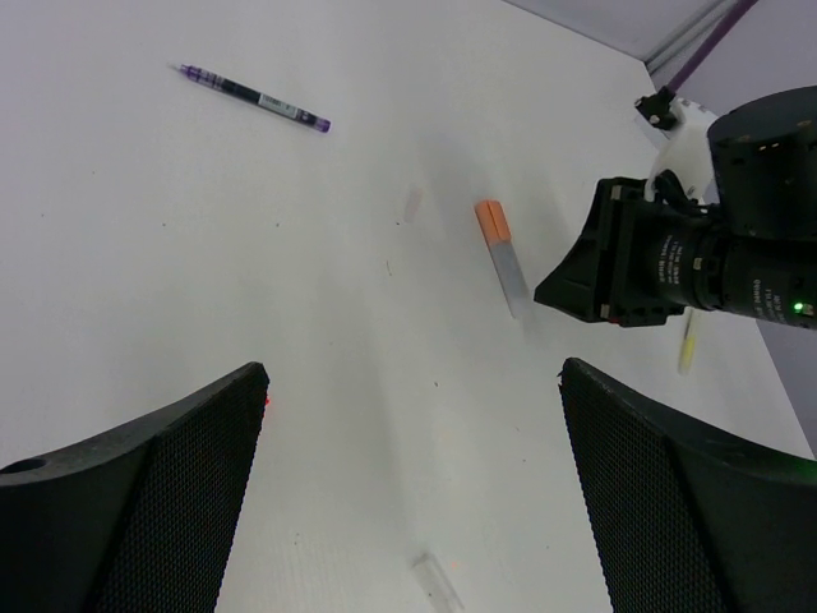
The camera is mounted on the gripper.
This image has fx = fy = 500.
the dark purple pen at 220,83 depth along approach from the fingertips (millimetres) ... 287
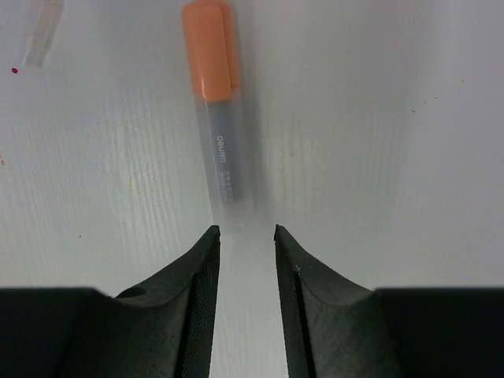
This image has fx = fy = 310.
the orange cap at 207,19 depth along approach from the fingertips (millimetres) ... 70
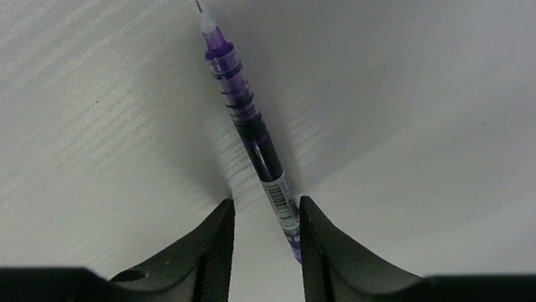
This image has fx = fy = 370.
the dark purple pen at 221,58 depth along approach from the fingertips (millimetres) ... 8
